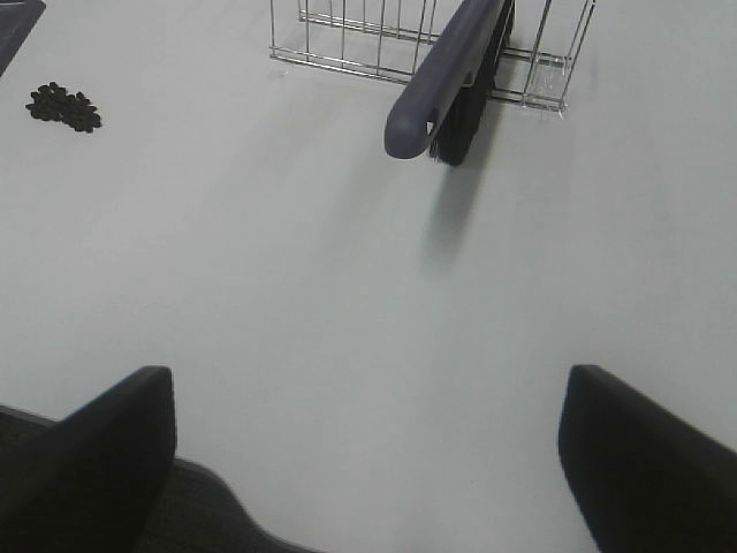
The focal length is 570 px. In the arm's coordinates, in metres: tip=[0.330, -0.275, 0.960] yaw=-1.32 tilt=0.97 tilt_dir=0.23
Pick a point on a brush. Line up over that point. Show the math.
Brush: pixel (443, 75)
Spot straight below the gripper: below the image
Error right in the image: about 0.055 m
Error up in the image: about 0.252 m
Image right, in the arm's axes = (cos(yaw), sin(yaw)) = (cos(-1.32), sin(-1.32)) = (0.248, -0.969)
Image up, in the arm's axes = (-sin(yaw), cos(yaw)) = (0.969, 0.248)
Move = error right * image right + error up * image up = 0.055 * (0.248, -0.969) + 0.252 * (0.969, 0.248) = (0.258, 0.009) m
New position = tip + move = (0.330, -0.275) + (0.258, 0.009) = (0.588, -0.266) m
Length of the move = sqrt(0.258^2 + 0.009^2) = 0.258 m
Already lined up (within 0.02 m)? 0.258 >= 0.02, so no
